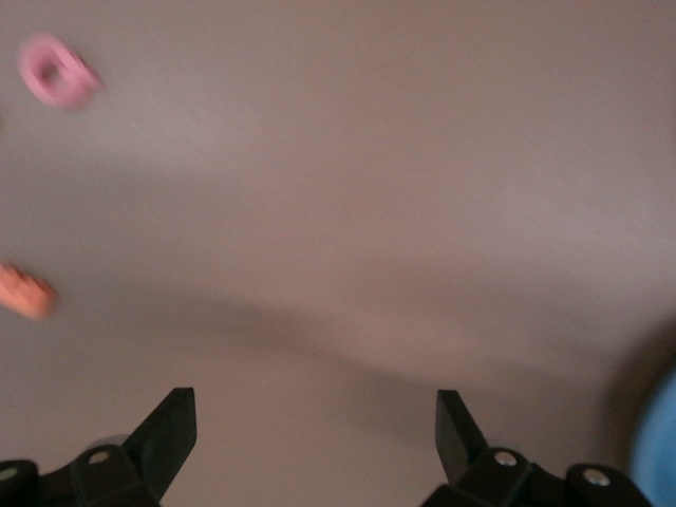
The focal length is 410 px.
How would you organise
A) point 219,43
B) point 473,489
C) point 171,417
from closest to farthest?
1. point 473,489
2. point 171,417
3. point 219,43

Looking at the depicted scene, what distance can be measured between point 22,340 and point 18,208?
84 mm

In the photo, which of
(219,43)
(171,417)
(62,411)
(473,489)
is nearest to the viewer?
(473,489)

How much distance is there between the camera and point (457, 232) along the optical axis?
0.787 ft

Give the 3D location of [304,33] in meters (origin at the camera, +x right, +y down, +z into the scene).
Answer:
(-0.021, -0.127, 0.229)

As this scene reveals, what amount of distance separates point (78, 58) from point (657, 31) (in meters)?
0.32

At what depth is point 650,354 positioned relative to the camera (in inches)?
9.64

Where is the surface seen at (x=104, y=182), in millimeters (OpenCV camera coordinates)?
(-143, -46, 244)

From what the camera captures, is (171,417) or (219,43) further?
(219,43)

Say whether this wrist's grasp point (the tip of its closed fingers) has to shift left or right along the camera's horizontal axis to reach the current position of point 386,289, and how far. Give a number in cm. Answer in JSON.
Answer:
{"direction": "right", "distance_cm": 3.7}

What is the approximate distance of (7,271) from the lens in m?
0.25

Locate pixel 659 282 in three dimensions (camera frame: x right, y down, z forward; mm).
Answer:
(188, 14, 239)

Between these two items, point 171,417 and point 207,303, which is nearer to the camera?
point 171,417

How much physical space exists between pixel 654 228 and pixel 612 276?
0.04 m

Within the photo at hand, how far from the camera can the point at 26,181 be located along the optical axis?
24.6 centimetres

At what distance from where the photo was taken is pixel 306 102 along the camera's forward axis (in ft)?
0.77

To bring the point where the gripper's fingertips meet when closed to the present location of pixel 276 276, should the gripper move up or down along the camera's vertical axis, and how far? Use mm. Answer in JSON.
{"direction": "up", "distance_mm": 51}

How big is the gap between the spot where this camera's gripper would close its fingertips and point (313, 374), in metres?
0.09

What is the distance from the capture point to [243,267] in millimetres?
247

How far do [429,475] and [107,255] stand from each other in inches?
9.63

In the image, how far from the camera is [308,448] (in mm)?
260

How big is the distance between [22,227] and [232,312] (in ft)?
0.46

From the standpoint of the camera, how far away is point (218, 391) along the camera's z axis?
25.8cm

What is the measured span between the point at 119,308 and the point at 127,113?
4.65 inches

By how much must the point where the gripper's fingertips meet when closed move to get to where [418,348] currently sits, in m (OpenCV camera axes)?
(0.057, -0.007, 0.085)

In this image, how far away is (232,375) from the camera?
0.26 meters

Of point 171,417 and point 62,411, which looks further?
point 62,411
